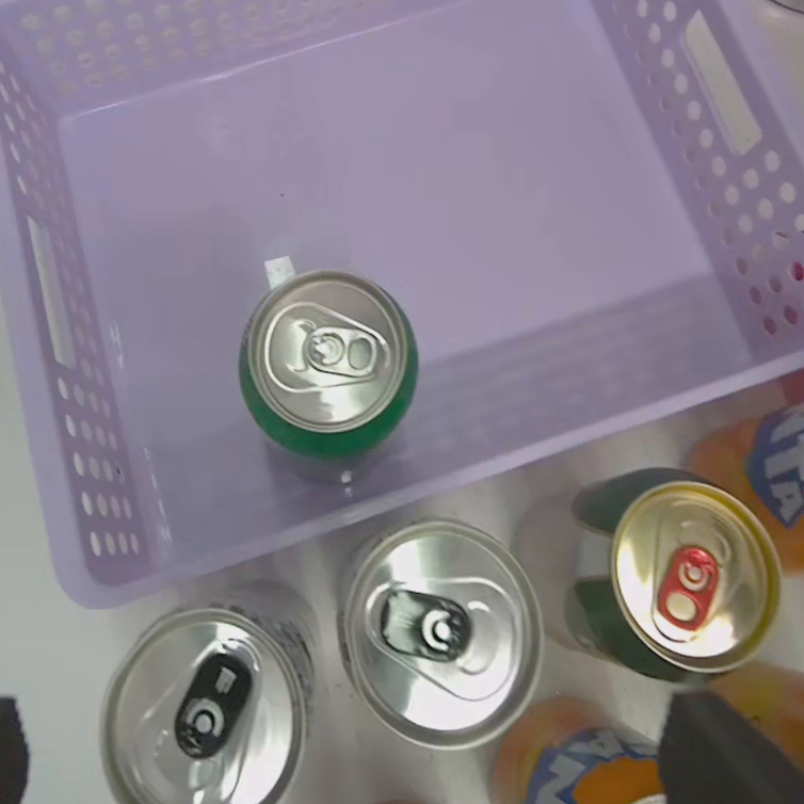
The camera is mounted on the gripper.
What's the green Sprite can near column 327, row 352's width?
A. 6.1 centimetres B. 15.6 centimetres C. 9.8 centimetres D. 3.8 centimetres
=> A
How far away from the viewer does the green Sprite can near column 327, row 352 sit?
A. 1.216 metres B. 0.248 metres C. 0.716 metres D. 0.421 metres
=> B
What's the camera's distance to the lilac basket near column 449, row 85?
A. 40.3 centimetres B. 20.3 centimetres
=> A
